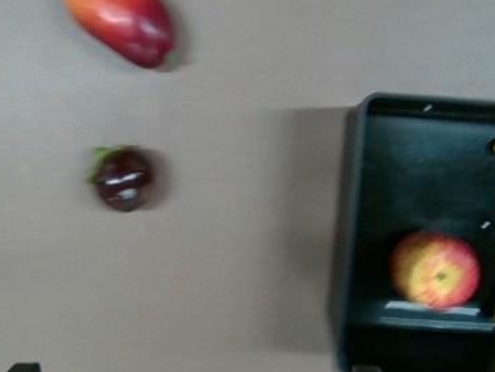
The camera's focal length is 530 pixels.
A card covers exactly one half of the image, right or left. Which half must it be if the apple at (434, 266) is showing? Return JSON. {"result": "left"}
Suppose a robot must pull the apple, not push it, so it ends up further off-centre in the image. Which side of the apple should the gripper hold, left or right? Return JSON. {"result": "right"}
